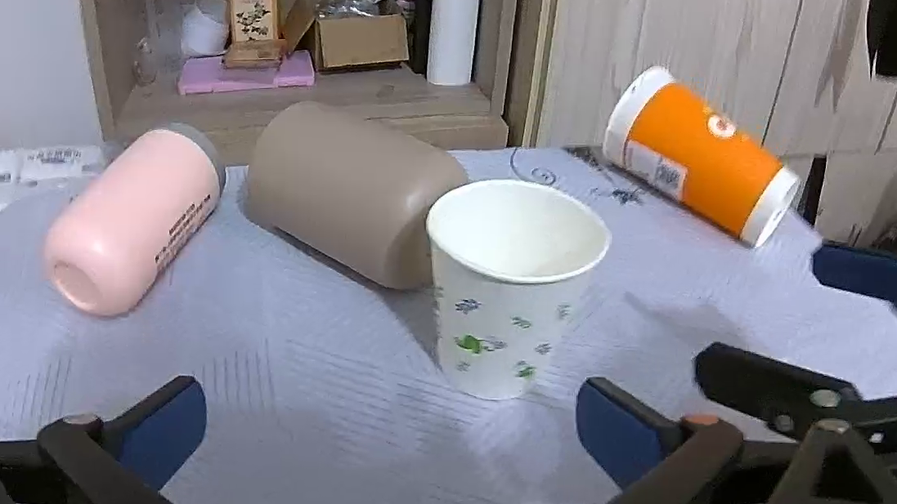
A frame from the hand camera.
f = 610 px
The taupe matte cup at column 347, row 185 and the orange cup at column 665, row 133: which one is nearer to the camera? The taupe matte cup
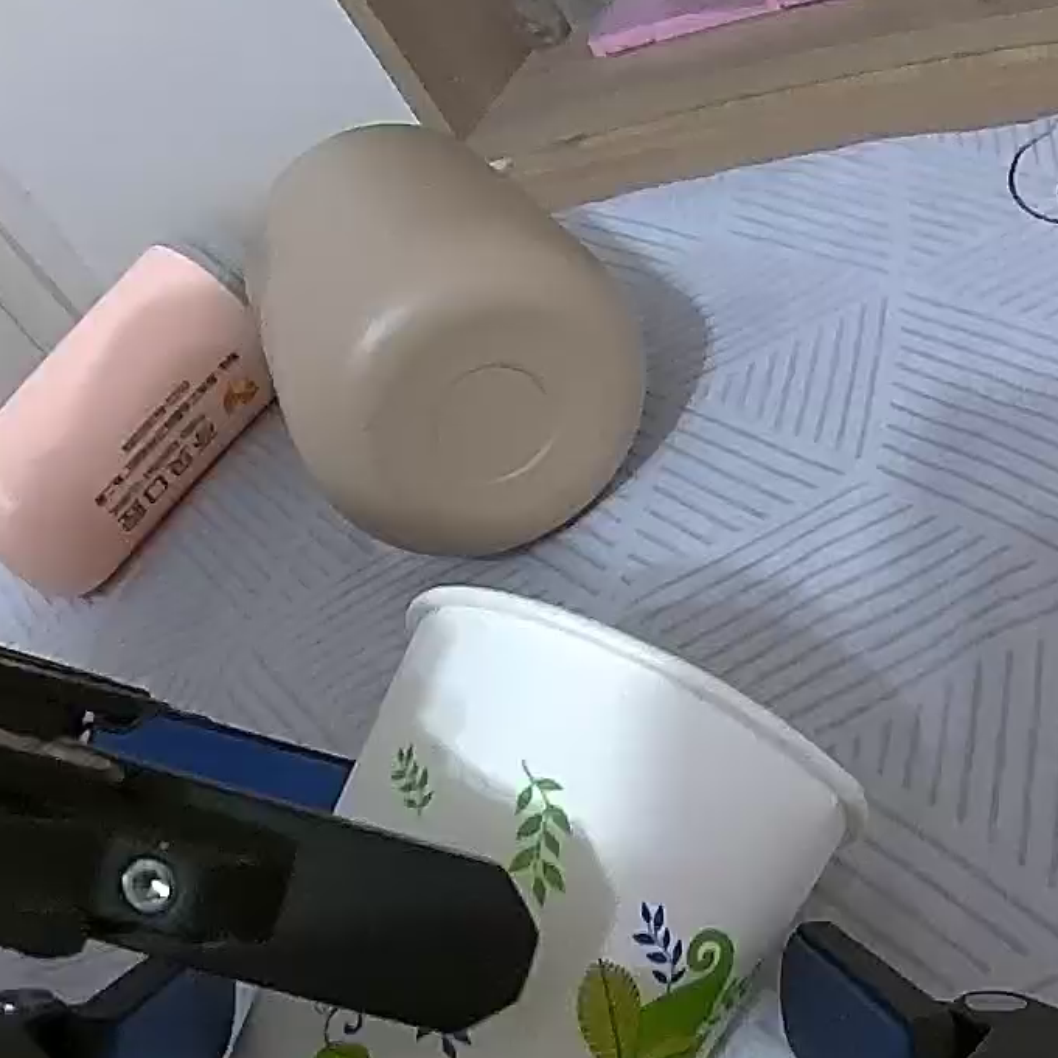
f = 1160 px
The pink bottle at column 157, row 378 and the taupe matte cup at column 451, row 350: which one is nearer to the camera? The taupe matte cup
